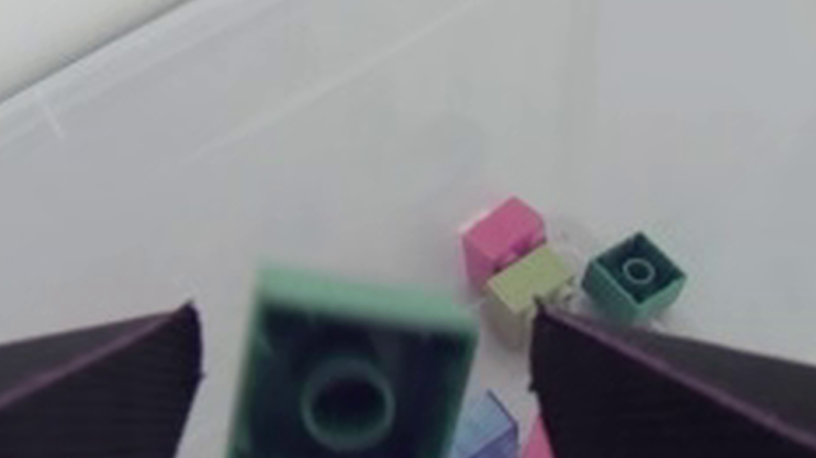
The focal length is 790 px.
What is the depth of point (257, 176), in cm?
25.3
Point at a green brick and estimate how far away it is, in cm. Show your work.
Pixel: (362, 347)
Endpoints: (242, 376), (456, 411)
Size in the image = √((456 - 242)² + (411 - 376)²) = 217 px
Real size ≈ 2.9 cm
Depth = focal length · real size / size in the image = 790 · 2.9 / 217 = 10.6 cm
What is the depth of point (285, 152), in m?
0.255
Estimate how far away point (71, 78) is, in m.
0.209
